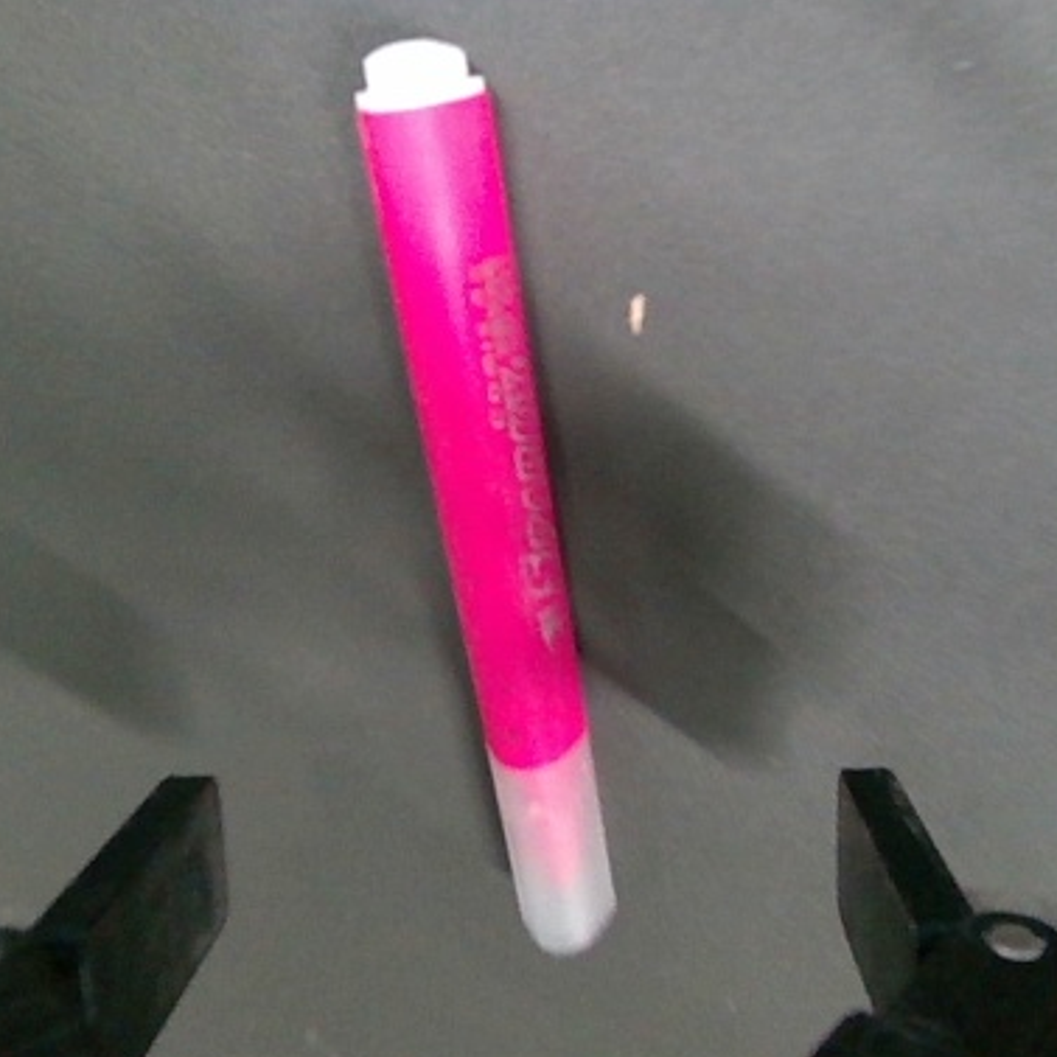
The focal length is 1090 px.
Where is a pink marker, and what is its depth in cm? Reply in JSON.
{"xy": [421, 102], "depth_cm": 11.9}
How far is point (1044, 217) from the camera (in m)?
0.132
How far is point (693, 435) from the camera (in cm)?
14.6
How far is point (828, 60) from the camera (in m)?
0.127
